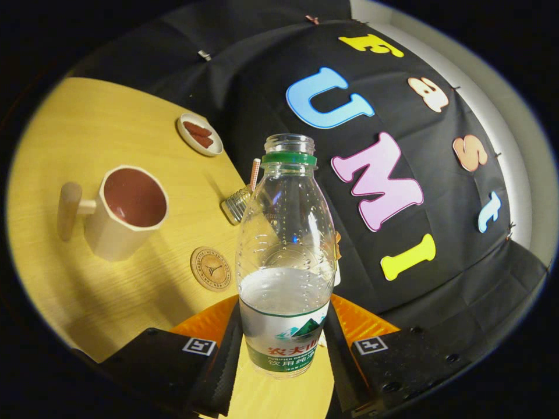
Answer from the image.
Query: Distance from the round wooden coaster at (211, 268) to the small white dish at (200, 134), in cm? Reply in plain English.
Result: Just about 54.5 cm.
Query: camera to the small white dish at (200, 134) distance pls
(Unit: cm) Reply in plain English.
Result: Estimated at 59.4 cm.
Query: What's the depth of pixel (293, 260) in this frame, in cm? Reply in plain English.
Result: Its depth is about 9.3 cm.
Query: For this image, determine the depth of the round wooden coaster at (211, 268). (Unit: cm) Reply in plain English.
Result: Approximately 29.3 cm.
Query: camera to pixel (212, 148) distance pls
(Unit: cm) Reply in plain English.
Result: The camera is 61.9 cm from pixel (212, 148).
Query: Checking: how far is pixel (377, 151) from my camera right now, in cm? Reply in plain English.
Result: 61.8 cm from the camera.
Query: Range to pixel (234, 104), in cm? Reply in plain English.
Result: Roughly 71.0 cm.
